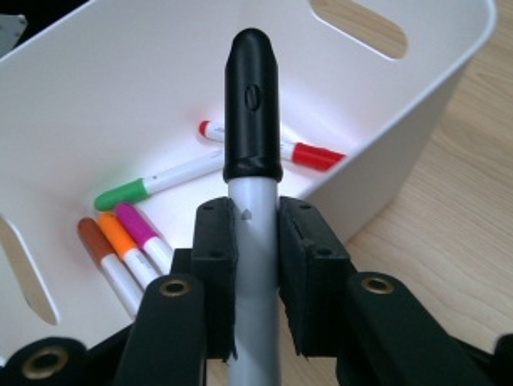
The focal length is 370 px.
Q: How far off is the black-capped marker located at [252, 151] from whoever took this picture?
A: About 101 mm
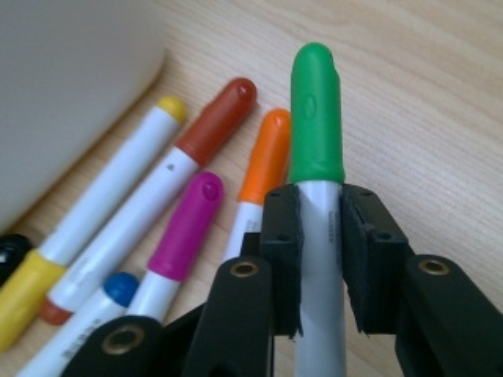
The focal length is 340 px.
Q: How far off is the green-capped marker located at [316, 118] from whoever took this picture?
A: About 101 mm
